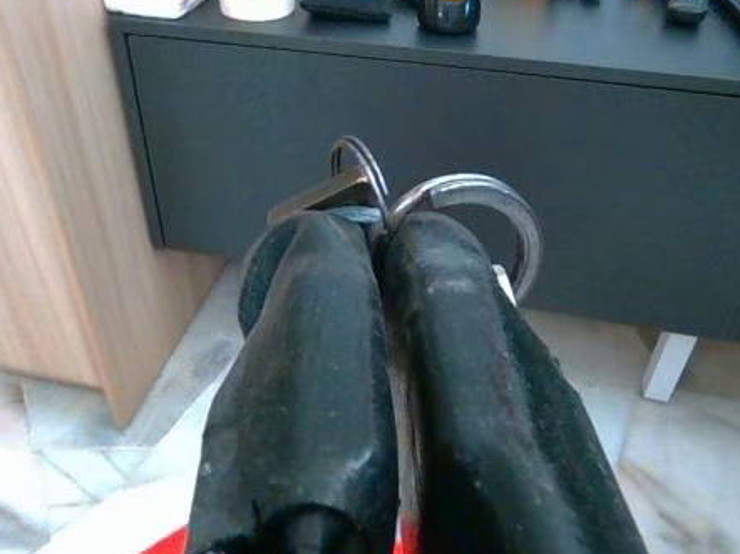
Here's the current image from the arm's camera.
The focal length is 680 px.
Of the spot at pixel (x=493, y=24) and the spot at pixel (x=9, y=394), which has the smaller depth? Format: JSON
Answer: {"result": "spot at pixel (x=493, y=24)"}
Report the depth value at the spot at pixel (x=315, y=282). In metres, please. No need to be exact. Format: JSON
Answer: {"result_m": 0.07}
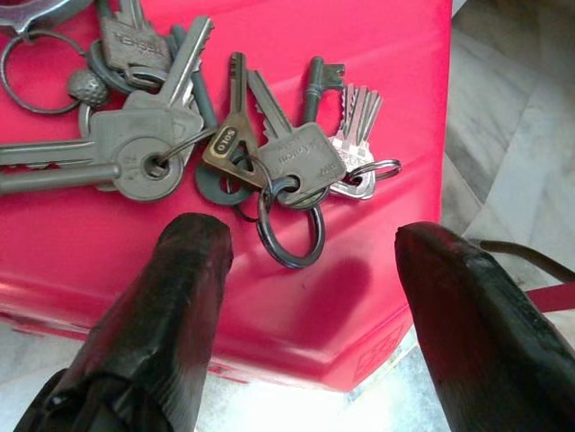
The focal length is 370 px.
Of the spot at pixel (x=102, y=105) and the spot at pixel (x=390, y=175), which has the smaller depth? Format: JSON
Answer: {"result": "spot at pixel (x=102, y=105)"}
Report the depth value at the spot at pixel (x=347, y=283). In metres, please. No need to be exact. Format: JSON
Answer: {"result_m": 0.12}
